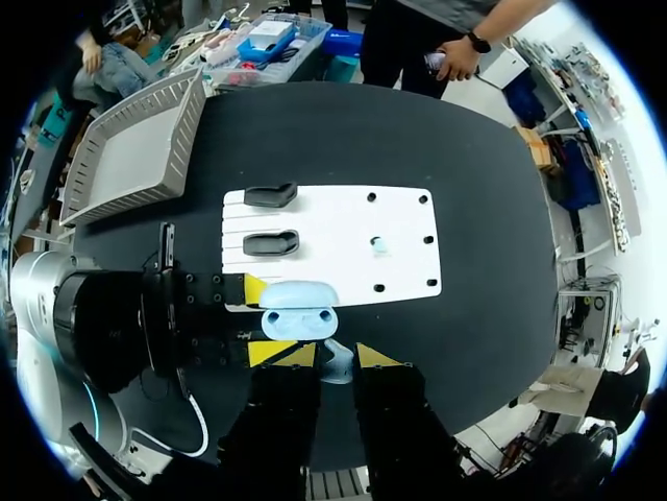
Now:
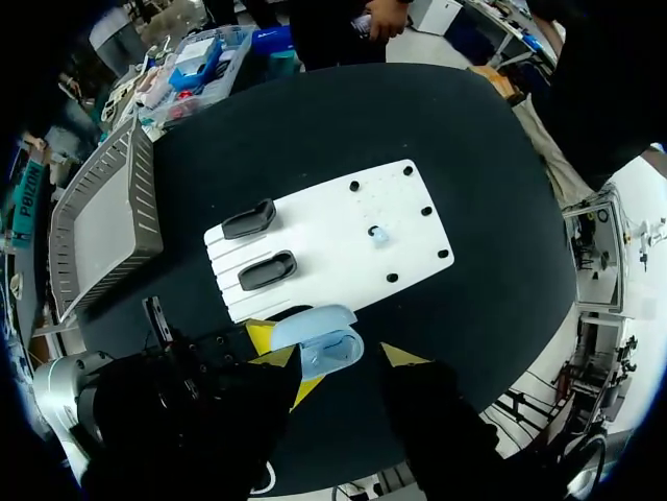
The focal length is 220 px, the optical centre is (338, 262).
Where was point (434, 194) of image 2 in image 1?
[440, 228]
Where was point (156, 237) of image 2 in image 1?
[181, 181]
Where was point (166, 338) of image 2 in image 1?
[168, 263]
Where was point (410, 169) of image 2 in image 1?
[425, 198]
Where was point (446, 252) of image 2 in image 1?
[435, 282]
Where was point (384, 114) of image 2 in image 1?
[418, 143]
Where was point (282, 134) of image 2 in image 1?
[324, 131]
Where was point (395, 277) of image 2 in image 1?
[382, 288]
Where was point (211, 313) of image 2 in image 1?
[205, 265]
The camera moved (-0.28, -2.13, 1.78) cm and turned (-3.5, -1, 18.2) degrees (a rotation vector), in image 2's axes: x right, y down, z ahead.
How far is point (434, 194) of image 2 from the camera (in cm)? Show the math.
In image 1: (440, 228)
Lens distortion: too large to triangulate
Estimated depth ~ 28.5 cm
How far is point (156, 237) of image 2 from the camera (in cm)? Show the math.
In image 1: (181, 181)
Lens distortion: too large to triangulate
Estimated depth ~ 22.7 cm
